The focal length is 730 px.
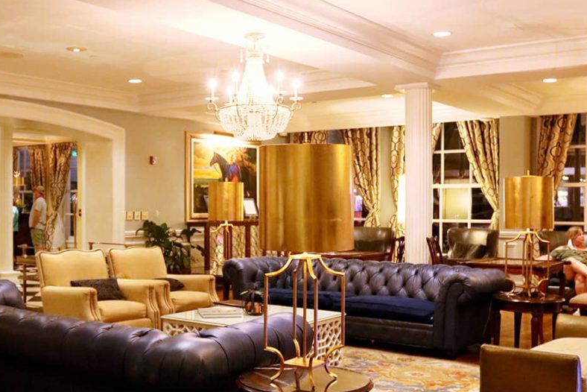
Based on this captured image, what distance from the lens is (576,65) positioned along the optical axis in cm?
705

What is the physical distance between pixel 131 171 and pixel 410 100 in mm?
4354

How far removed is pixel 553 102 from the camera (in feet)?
35.1

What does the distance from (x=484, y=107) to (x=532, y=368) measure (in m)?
7.03

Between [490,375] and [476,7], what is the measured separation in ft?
10.6

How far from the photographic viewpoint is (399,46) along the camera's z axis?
23.0ft

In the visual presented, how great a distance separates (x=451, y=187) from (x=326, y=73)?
4.33 metres

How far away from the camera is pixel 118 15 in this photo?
6039mm

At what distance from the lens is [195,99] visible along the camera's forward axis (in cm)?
974

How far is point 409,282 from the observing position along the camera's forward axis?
23.0 feet

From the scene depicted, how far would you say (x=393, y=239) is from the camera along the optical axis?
11.4 meters

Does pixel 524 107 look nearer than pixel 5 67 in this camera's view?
No

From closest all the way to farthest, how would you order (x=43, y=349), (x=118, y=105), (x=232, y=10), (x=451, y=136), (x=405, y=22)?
(x=43, y=349), (x=232, y=10), (x=405, y=22), (x=118, y=105), (x=451, y=136)

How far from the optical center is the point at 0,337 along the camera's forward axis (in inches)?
153

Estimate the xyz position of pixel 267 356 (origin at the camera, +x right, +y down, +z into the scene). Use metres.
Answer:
(-0.13, 0.79, 3.55)

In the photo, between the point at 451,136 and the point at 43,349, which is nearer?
the point at 43,349

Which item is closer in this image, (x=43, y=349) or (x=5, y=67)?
(x=43, y=349)

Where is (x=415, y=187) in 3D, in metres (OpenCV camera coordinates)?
(1.36, -0.09, 8.18)

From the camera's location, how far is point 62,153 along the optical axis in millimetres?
14364

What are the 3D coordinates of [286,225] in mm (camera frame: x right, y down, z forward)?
(-28, 116, 2871)

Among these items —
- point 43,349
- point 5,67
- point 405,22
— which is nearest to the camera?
point 43,349

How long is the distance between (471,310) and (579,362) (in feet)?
9.09

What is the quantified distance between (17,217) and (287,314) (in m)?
12.4
